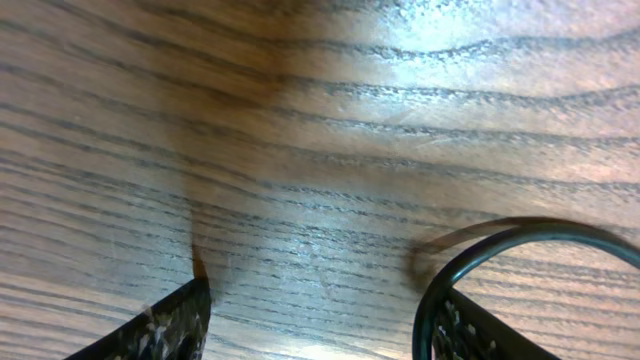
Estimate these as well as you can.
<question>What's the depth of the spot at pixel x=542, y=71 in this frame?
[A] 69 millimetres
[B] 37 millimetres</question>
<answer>A</answer>
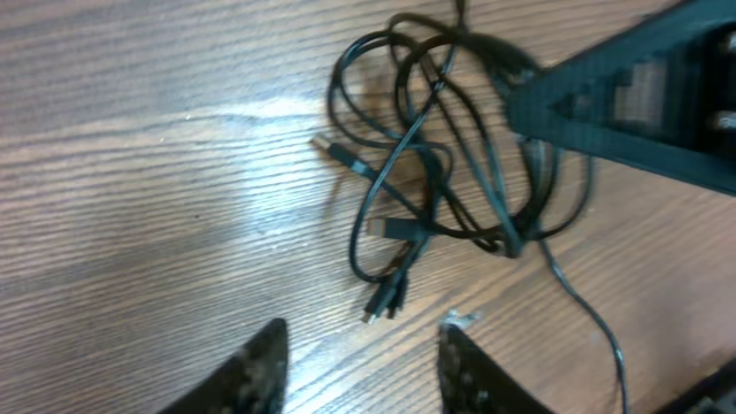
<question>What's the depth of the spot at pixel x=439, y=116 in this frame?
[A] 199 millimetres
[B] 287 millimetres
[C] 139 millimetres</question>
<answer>B</answer>
